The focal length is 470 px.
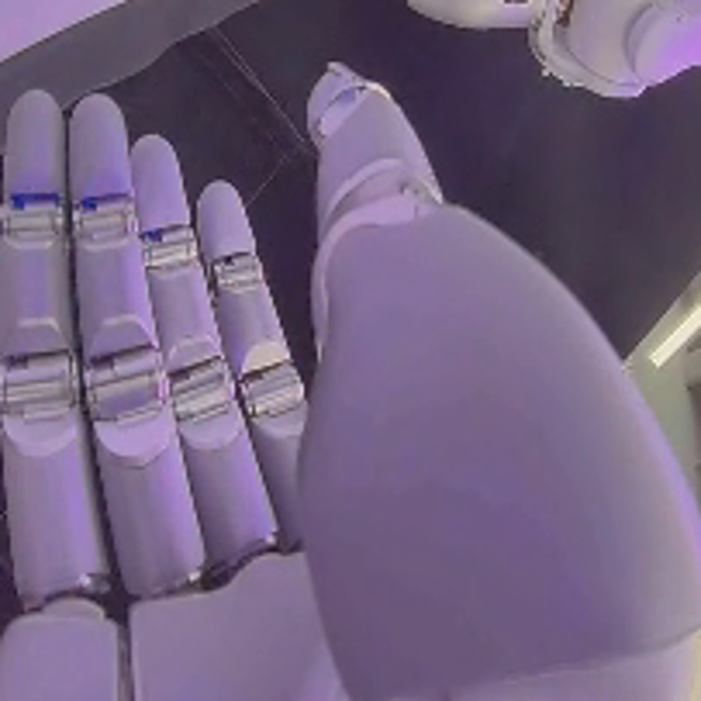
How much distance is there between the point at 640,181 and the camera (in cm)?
98.3

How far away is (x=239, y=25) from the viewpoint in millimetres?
771

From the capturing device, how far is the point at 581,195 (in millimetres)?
1017

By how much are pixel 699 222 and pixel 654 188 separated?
184mm

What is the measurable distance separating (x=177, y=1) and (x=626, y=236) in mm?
1134

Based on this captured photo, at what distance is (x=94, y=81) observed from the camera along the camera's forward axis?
0.280 meters

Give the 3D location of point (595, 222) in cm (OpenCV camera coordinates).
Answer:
(61.2, -24.3, 104.4)

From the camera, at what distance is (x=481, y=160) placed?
1002mm

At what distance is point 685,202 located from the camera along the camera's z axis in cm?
99.2

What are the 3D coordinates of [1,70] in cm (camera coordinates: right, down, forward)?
(-18.8, -11.1, 18.8)

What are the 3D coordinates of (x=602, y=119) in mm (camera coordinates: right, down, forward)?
(587, -417, 925)

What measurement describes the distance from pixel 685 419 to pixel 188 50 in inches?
106.47

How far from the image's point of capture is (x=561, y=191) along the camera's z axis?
101.7cm

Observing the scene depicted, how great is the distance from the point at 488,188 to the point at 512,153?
0.285 feet

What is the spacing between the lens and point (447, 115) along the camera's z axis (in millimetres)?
961

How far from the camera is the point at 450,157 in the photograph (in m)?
1.002
